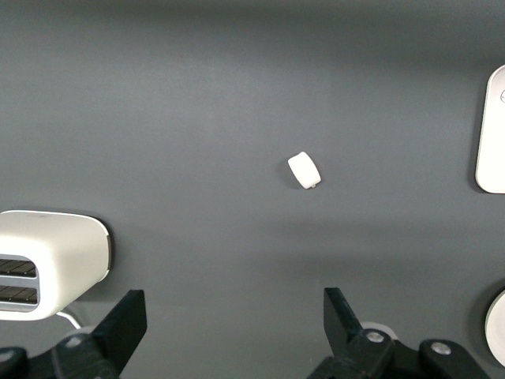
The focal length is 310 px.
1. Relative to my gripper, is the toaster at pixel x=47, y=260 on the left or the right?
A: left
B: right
A
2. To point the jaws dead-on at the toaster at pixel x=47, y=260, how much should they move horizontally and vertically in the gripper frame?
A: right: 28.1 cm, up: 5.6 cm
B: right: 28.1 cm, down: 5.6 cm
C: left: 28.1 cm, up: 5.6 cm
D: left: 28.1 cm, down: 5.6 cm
D
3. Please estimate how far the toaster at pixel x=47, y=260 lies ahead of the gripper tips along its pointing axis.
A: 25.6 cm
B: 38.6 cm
A
